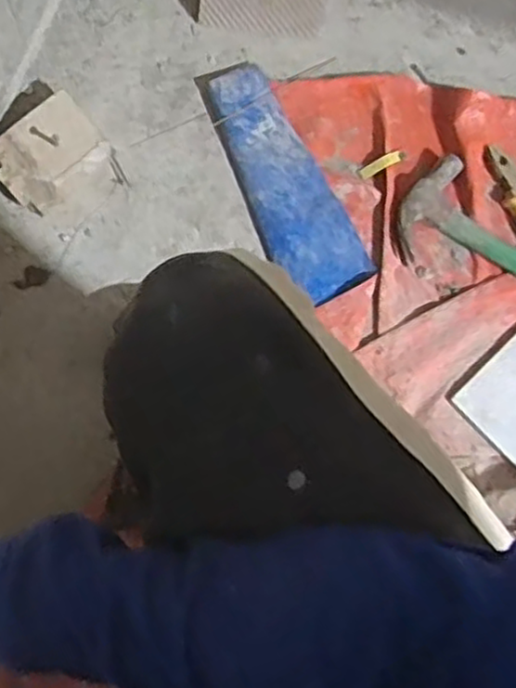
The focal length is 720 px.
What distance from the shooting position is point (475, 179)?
825mm

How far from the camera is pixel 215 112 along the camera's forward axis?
0.815m

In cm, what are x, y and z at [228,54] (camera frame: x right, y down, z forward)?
(-3.4, -34.6, 82.4)

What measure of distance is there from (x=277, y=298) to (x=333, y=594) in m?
0.128

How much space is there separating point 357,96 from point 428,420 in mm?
375

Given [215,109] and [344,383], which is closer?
[344,383]

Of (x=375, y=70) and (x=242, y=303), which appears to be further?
(x=375, y=70)

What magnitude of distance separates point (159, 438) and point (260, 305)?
0.242ft

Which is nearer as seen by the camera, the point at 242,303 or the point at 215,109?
the point at 242,303

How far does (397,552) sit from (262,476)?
0.206 feet

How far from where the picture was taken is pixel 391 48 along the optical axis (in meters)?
0.851

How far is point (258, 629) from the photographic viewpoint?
1.080 ft

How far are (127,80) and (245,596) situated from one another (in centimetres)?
65.1

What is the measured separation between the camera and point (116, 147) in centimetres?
79.8

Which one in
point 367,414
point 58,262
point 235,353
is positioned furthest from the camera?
point 58,262

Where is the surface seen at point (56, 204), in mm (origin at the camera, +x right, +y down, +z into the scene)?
(-228, -158, 777)

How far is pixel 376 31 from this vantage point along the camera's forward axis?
844mm

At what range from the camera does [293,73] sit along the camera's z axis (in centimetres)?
84.9

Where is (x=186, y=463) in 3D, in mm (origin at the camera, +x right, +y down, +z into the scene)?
(-33, 52, 326)

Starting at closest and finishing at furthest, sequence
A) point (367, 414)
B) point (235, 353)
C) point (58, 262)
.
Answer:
point (235, 353) → point (367, 414) → point (58, 262)

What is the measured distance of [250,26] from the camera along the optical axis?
80.8 centimetres

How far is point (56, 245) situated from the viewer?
78.4 centimetres

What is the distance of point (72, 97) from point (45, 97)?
0.032 metres
